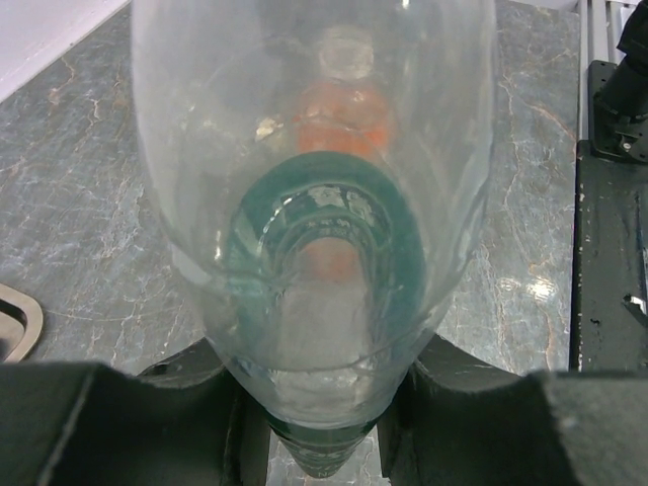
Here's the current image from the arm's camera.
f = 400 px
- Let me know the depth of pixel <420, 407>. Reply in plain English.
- 6.8 centimeters or so.
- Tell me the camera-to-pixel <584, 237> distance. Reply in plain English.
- Approximately 41.0 centimeters.
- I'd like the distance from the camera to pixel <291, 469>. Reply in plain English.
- It's 29.1 centimeters away.
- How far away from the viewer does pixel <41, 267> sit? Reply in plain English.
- Roughly 37.5 centimeters.
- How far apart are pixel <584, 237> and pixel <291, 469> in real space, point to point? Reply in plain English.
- Estimated: 36.2 centimeters.
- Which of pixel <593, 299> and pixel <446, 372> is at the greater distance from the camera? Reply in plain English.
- Pixel <593, 299> lies farther out.
